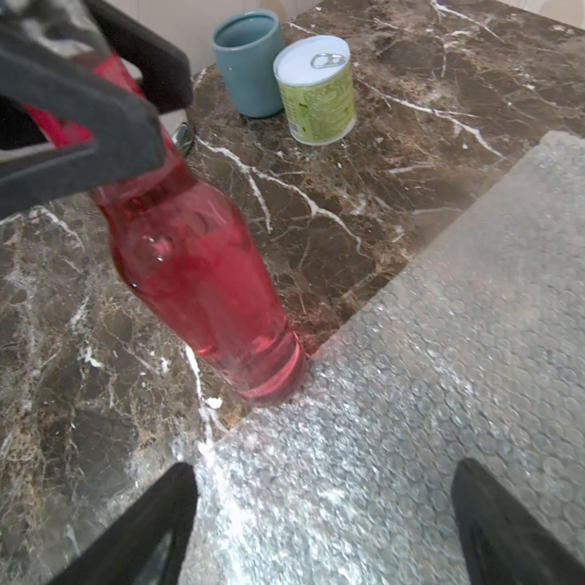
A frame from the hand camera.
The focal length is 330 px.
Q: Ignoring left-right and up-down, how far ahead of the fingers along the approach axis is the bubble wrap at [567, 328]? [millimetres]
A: The bubble wrap at [567, 328] is 126 mm ahead.
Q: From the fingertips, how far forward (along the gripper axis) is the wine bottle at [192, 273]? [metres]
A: Estimated 0.049 m.
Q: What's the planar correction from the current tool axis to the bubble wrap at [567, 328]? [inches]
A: To line the gripper up with the bubble wrap at [567, 328] in its own frame, it should move 6.4 in to the right and 1.3 in down.
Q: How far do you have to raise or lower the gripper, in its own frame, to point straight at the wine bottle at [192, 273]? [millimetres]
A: In the tool frame, the vertical correction needed to align with the wine bottle at [192, 273] is 39 mm up.
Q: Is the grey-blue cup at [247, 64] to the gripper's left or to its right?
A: It's left for the grey-blue cup at [247, 64].
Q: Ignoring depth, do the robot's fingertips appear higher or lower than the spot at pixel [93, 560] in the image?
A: In the image, the robot's fingertips appear higher than the spot at pixel [93, 560].
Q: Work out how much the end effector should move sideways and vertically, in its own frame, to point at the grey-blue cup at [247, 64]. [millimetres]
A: It's 80 mm to the left and 130 mm up.
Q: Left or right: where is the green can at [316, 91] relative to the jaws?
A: It's left for the green can at [316, 91].
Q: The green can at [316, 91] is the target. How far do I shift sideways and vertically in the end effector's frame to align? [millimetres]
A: The alignment correction needed for the green can at [316, 91] in the gripper's own frame is 10 mm to the left and 105 mm up.
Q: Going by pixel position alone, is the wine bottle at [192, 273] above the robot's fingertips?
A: Yes.
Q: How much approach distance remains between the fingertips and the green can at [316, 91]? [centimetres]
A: Close to 28.1 cm.
